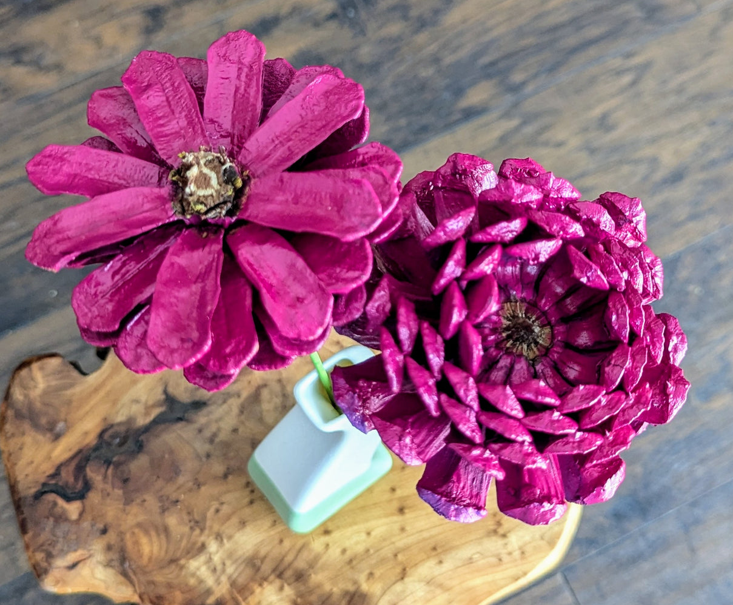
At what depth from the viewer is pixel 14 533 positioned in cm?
81

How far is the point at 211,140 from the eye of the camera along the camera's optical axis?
0.83 feet

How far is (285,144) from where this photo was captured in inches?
9.6

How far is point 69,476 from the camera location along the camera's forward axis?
0.55m

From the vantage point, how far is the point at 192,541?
55 centimetres

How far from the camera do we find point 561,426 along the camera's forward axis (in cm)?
24

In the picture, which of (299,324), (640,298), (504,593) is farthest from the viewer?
(504,593)

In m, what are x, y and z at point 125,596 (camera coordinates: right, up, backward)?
(-0.18, -0.22, -0.53)

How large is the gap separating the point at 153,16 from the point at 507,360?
80 cm

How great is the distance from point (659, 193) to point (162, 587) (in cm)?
72

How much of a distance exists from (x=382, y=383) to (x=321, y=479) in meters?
0.21

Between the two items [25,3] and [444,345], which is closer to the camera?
[444,345]

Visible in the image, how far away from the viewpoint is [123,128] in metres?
0.26

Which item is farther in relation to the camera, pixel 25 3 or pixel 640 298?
pixel 25 3

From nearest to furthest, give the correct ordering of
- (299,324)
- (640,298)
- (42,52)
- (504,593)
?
1. (299,324)
2. (640,298)
3. (504,593)
4. (42,52)

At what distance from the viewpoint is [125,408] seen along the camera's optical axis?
0.56 metres

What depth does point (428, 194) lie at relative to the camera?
0.28m

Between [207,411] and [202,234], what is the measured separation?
0.35 metres

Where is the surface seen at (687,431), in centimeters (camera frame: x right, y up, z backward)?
(38, -15, -86)

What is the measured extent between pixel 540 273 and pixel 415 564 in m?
0.34

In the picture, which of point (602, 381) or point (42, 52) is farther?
point (42, 52)

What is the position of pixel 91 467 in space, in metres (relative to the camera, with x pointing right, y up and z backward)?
(-0.21, -0.13, -0.55)

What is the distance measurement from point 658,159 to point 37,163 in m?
0.81
